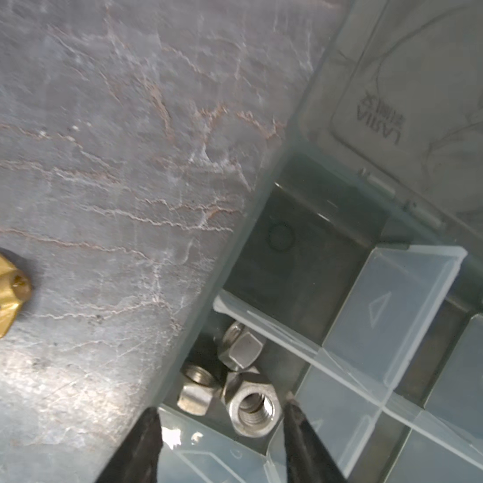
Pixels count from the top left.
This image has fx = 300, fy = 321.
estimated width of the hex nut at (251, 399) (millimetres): 24
